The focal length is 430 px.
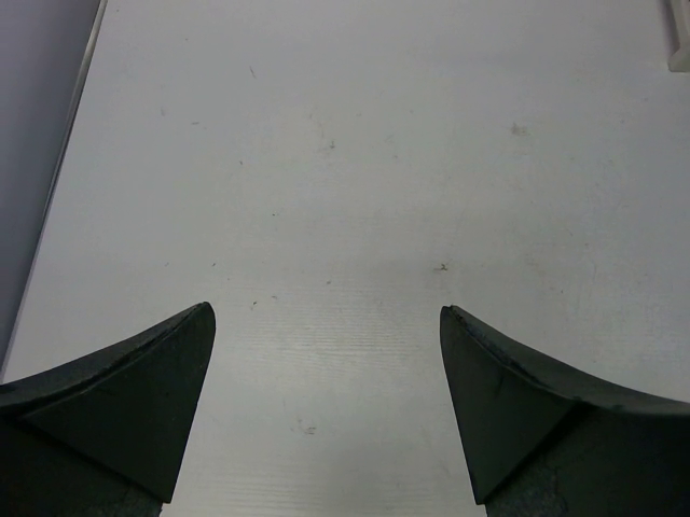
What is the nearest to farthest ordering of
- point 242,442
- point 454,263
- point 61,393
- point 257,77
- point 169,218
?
point 61,393 → point 242,442 → point 454,263 → point 169,218 → point 257,77

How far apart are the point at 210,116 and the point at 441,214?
267 mm

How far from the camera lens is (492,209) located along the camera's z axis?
0.41 metres

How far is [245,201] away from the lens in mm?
424

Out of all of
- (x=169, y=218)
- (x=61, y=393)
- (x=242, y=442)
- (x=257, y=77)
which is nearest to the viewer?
(x=61, y=393)

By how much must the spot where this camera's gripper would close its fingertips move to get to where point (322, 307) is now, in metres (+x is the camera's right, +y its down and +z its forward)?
(-0.013, 0.023, 0.240)

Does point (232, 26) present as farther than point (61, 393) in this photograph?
Yes

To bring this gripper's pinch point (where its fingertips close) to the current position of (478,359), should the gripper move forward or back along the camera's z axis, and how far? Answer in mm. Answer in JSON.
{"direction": "back", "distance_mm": 42}

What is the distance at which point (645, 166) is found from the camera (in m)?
0.42

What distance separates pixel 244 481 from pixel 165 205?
271 mm

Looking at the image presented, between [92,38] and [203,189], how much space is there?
0.26 m

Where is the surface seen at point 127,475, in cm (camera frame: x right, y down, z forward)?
(-4.6, 4.6, 9.0)

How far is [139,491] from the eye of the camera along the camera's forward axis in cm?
9.5

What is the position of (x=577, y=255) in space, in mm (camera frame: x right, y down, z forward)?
(219, -7, 393)

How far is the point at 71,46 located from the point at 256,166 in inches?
11.57

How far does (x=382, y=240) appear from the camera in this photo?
0.41 m

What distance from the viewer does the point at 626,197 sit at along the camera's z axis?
0.41 meters

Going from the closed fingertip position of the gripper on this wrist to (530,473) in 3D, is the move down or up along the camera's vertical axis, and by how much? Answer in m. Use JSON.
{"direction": "down", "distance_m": 0.022}

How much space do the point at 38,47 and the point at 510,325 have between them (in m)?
0.58

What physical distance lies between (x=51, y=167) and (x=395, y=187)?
37.1 cm

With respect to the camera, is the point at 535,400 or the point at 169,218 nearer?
the point at 535,400

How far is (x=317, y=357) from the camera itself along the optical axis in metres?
0.38

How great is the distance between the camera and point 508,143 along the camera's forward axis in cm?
43.1

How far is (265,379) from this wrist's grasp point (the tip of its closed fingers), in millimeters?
248

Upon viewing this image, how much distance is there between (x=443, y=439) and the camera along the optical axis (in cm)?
35.2

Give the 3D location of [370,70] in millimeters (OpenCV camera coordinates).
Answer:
(30, -212, 465)

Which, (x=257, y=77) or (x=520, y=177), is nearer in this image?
(x=520, y=177)
